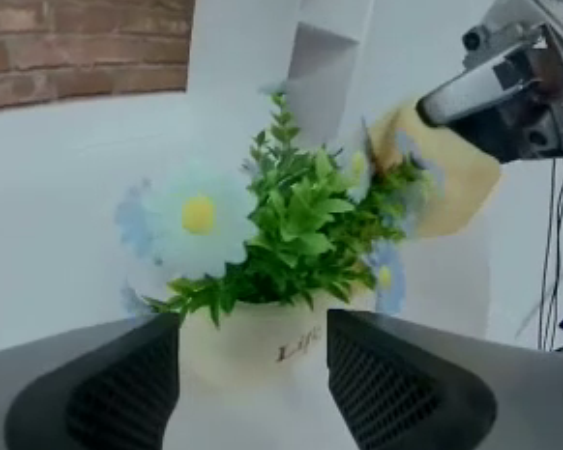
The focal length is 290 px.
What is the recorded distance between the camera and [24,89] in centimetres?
34.0

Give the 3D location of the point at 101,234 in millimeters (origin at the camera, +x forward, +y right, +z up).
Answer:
(273, -185, -15)

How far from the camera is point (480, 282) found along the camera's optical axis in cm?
34.5

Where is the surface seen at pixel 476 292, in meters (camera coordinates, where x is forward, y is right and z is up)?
(0.327, 0.235, -0.088)

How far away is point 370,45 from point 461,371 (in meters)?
0.69

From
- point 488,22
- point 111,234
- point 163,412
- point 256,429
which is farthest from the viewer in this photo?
point 111,234

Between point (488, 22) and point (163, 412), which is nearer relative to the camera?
point (163, 412)

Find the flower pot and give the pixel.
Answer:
(258, 348)

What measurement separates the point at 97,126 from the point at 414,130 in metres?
0.43

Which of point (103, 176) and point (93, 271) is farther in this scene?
point (103, 176)

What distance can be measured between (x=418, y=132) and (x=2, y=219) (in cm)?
40.1

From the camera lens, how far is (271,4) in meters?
0.36

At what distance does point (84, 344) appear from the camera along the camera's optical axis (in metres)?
0.07

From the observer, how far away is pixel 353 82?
601mm

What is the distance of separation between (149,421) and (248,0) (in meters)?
0.51

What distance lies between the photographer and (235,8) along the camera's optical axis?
393 mm

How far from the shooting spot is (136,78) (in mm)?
499

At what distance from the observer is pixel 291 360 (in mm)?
196
